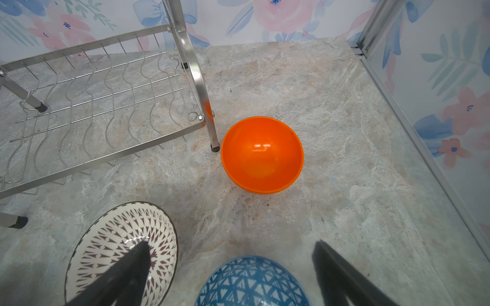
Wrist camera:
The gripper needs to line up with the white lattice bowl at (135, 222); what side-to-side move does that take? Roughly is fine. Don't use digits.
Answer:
Thirteen centimetres left
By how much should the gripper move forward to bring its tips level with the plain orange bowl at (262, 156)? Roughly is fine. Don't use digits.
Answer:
Eighteen centimetres
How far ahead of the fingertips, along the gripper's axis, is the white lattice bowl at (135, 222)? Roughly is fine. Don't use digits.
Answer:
Ten centimetres
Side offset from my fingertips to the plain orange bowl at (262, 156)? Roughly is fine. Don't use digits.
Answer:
Four centimetres right
